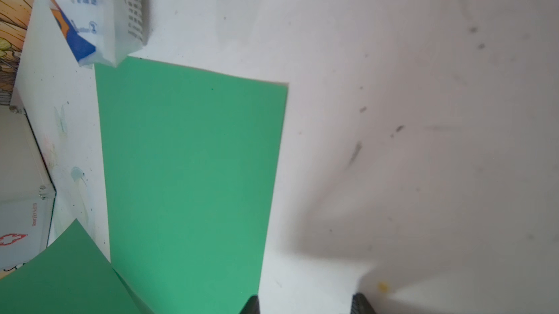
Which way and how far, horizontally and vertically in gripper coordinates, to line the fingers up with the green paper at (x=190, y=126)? Left: 7.4 cm, up: 5.1 cm
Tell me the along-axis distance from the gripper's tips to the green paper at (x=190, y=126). 7.7 cm
